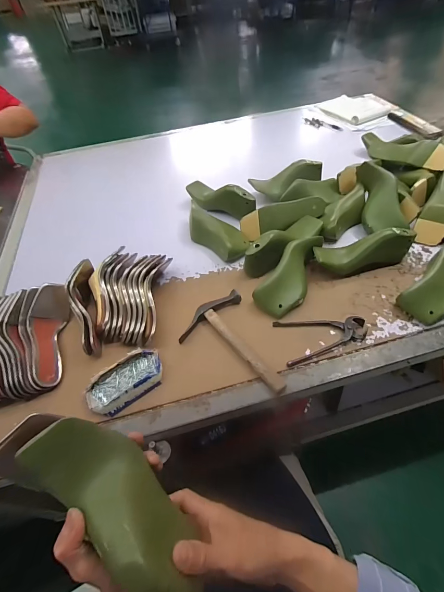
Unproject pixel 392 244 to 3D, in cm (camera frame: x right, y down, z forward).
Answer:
(36.1, -10.9, 62.5)

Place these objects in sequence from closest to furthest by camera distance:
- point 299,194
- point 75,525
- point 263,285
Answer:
point 75,525 → point 263,285 → point 299,194

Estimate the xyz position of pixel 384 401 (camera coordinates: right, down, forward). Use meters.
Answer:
(0.472, 0.304, 0.853)

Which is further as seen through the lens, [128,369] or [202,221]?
[202,221]

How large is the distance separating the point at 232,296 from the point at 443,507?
1104 millimetres

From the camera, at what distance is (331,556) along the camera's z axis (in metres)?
0.29

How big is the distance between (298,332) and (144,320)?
30.3 cm

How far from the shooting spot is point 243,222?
2.442 feet

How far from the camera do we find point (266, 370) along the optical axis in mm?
502

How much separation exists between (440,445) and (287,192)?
1.08 metres

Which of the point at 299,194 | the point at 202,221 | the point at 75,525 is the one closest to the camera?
the point at 75,525

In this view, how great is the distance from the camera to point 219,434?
726 mm

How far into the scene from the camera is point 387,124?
1170mm

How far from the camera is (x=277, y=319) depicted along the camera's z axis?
0.58 meters

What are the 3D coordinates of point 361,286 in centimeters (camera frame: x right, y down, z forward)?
(29.9, -2.0, 63.0)

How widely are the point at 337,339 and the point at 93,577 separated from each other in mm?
470

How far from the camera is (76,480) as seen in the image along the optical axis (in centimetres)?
28.4

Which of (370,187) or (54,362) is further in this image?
(370,187)

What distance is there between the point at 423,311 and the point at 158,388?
0.51m

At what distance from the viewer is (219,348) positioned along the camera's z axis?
56.4 cm

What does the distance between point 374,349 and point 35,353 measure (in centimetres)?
62.0

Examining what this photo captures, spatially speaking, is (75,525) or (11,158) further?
(11,158)

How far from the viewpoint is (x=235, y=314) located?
1.952 feet
